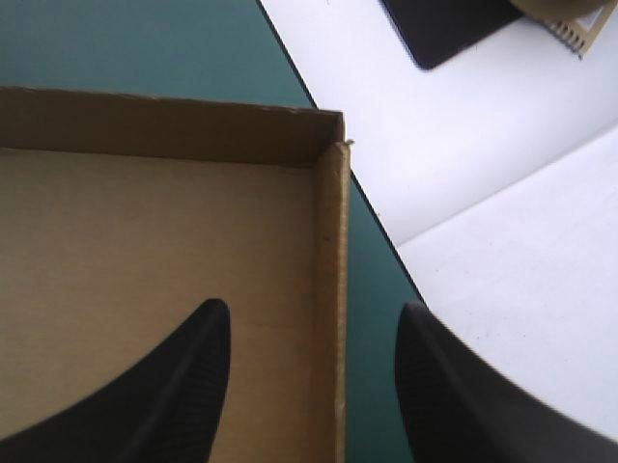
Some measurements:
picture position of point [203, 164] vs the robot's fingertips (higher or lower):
higher
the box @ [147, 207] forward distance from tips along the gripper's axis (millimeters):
146
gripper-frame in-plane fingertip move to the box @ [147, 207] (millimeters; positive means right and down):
[-91, 20]
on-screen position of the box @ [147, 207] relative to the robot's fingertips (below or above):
above
